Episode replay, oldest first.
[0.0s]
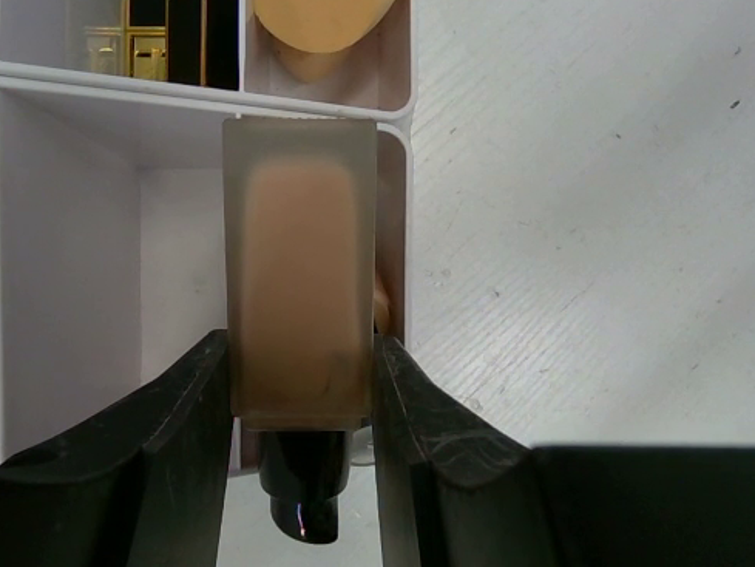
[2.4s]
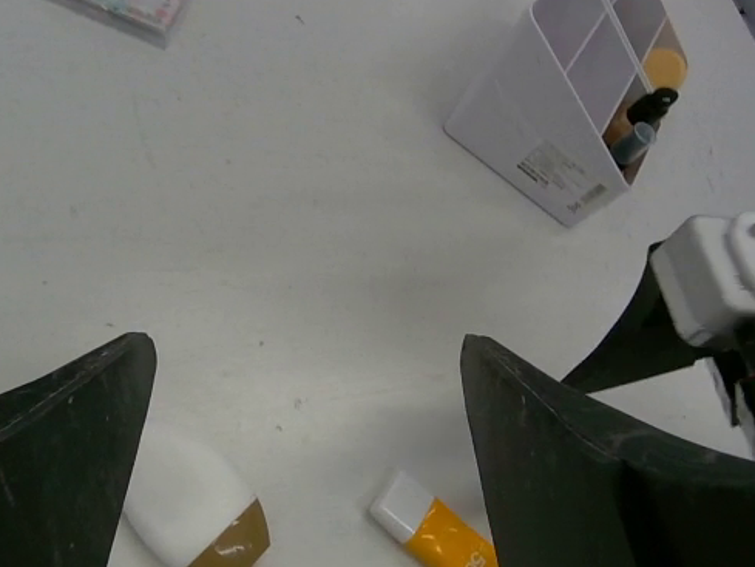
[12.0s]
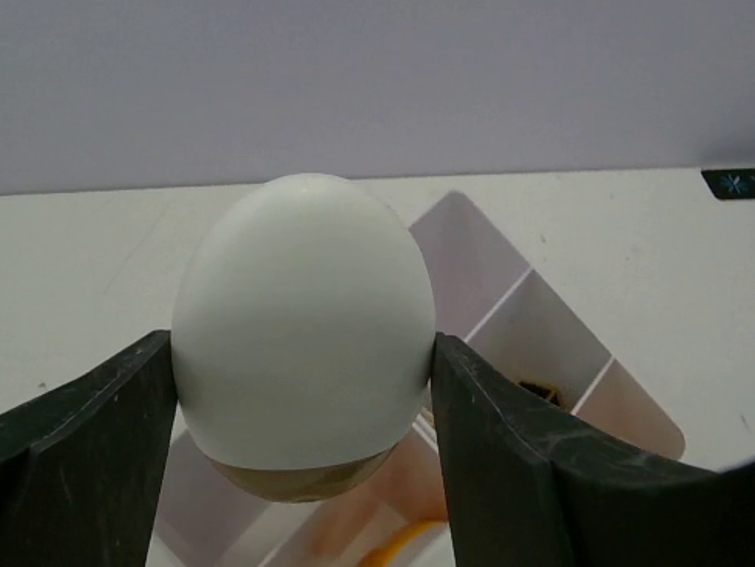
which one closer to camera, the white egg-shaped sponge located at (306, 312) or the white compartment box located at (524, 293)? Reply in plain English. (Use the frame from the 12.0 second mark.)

Comparing the white egg-shaped sponge located at (306, 312) and the white compartment box located at (524, 293), the smaller distance from the camera belongs to the white egg-shaped sponge.

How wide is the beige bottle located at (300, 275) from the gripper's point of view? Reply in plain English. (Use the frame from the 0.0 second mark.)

The beige bottle located at (300, 275) is approximately 3.2cm in width.

